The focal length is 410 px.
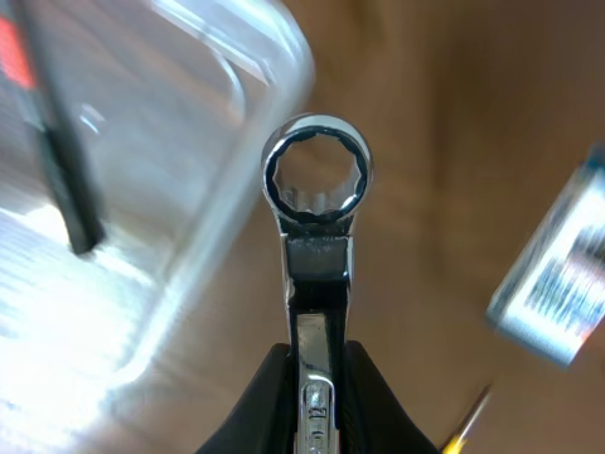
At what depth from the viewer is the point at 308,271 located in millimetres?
75

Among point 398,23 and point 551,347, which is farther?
point 551,347

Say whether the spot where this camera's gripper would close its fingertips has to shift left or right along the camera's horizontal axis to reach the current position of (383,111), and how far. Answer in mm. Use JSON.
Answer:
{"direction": "right", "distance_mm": 53}

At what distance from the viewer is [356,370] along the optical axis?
7.6 centimetres

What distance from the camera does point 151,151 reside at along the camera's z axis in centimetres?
26.1

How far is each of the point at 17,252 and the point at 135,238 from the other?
7.5 centimetres

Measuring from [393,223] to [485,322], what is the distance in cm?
11.3

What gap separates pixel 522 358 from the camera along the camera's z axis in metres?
0.329

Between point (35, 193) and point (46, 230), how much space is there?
0.024 metres

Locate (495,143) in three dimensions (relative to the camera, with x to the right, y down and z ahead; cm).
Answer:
(13.7, -5.9, 28.5)

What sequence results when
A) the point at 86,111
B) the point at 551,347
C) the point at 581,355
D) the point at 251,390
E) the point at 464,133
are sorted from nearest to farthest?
the point at 251,390 → the point at 86,111 → the point at 464,133 → the point at 551,347 → the point at 581,355

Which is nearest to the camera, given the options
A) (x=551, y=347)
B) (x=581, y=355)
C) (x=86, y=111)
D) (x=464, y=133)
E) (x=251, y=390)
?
(x=251, y=390)

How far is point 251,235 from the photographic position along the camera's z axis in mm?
281

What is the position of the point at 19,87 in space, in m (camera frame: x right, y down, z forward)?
(-0.169, -0.083, 0.245)

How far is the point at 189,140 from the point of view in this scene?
0.262 m

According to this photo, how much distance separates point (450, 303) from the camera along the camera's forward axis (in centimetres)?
31.0

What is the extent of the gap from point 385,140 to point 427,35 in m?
0.072

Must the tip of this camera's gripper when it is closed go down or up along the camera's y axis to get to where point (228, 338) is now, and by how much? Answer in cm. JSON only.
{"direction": "down", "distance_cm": 4.6}

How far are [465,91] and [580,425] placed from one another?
12.13 inches

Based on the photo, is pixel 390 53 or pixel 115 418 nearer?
pixel 390 53

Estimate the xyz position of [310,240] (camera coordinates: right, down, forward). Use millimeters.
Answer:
(2, 2, 75)

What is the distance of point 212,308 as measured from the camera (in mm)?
290

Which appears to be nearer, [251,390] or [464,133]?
[251,390]

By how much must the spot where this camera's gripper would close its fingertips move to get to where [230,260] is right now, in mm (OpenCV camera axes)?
(-51, -11, 188)

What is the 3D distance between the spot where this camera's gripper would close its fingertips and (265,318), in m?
0.205

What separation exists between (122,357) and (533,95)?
0.343 m

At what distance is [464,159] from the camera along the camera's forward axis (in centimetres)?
28.5
